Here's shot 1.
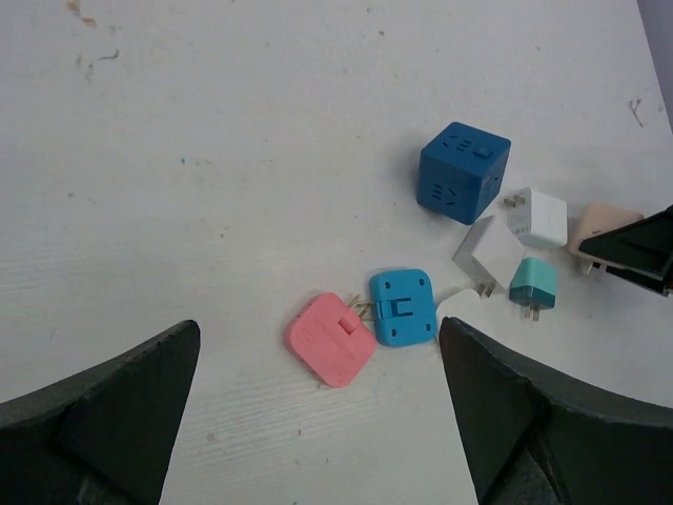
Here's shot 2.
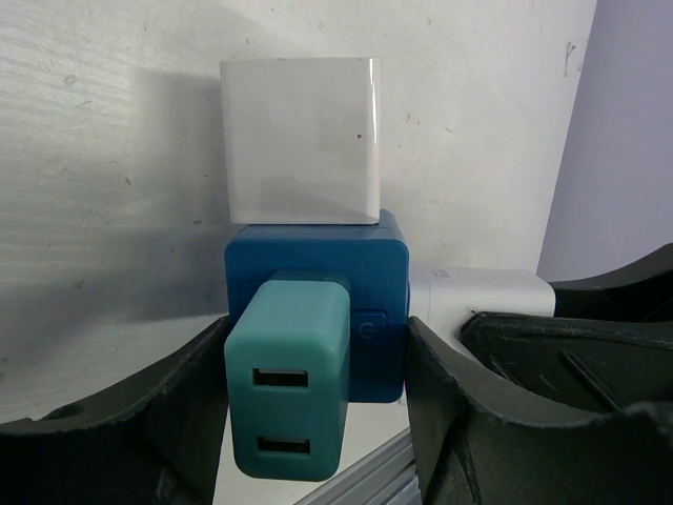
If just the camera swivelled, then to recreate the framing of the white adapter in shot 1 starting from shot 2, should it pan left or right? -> left
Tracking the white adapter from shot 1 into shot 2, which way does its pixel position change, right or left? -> left
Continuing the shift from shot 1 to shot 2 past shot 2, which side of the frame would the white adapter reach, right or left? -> left
